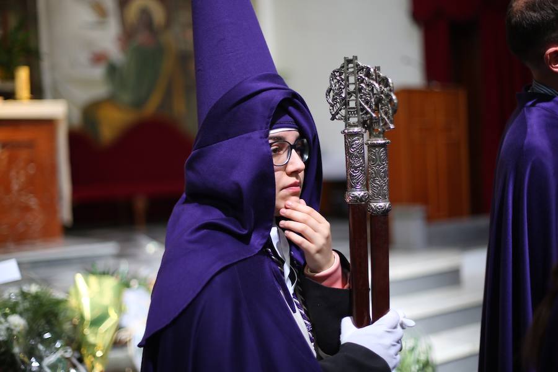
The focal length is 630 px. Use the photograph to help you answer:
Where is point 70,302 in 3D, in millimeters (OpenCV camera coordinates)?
(-876, 491, 2629)

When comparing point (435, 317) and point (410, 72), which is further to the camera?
point (410, 72)

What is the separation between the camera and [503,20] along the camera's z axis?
26.3ft

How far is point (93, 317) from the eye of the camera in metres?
2.59

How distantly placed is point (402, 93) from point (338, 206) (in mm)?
2585

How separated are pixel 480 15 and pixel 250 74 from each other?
755 cm

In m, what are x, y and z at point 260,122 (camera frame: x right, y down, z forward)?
(-0.05, -0.16, 1.55)

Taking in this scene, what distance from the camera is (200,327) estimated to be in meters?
1.41

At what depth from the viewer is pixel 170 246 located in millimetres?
1529

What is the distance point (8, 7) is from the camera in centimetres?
823

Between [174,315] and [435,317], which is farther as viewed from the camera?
[435,317]

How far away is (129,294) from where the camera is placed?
287cm

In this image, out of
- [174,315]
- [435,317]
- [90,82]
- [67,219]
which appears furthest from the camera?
[90,82]

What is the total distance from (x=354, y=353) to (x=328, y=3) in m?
8.57

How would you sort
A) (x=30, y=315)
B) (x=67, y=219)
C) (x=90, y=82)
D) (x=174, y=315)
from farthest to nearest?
(x=90, y=82)
(x=67, y=219)
(x=30, y=315)
(x=174, y=315)

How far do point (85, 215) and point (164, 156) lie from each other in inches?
56.6

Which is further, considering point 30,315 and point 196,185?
point 30,315

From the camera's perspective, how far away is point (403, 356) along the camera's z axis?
2492 mm

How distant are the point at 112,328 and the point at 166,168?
6963 mm

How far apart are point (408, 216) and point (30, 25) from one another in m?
5.69

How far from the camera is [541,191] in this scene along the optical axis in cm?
173

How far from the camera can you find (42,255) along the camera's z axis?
494 cm

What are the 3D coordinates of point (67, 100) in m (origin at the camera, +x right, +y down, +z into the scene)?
(-2.92, -1.19, 8.64)
